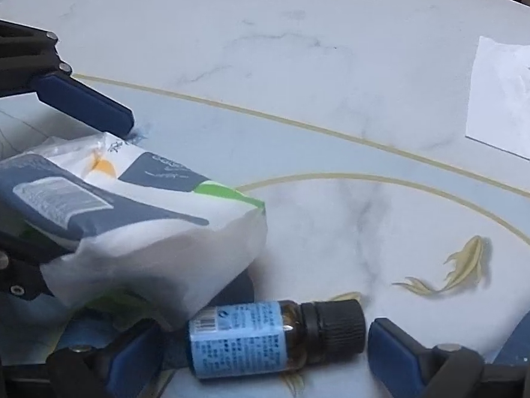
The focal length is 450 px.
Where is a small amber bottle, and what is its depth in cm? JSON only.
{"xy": [241, 339], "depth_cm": 14.3}
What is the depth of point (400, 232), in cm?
19.8
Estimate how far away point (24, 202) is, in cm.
12.3
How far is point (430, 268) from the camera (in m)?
0.186
